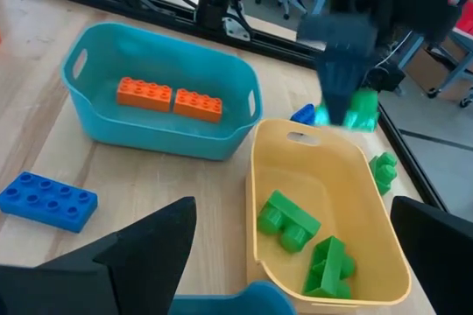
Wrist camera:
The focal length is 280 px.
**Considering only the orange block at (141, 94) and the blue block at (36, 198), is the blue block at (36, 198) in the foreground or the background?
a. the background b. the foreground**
b. the foreground

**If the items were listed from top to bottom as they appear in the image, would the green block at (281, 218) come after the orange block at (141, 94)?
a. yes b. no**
a. yes

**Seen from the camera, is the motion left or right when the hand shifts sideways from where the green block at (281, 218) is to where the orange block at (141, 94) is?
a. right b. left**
b. left

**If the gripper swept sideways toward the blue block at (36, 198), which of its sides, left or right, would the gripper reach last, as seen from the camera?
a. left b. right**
a. left

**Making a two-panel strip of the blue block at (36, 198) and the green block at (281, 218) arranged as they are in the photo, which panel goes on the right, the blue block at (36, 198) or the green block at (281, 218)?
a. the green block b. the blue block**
a. the green block

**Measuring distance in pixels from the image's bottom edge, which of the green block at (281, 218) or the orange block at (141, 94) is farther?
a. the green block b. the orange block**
b. the orange block

